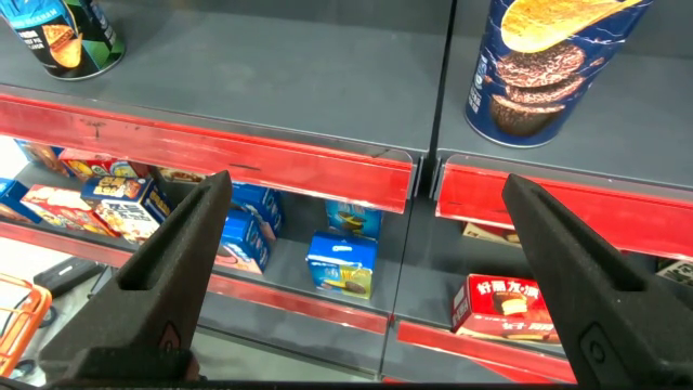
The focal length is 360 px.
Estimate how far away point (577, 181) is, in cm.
23.4
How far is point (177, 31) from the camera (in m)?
0.340
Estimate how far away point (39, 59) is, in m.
0.289
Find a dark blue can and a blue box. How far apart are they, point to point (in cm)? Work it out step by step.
Dark blue can: pixel (552, 41), depth ~ 19.3 cm
Blue box: pixel (342, 255), depth ~ 51.3 cm
Difference across the image ~ 20.6 cm
Depth difference = 51.3 - 19.3 = 32.0 cm
Distance = sqrt(difference across the image**2 + depth difference**2) = sqrt(20.6**2 + 32.0**2) = 38.1 cm
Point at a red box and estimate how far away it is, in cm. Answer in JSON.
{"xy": [499, 304], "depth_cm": 48.3}
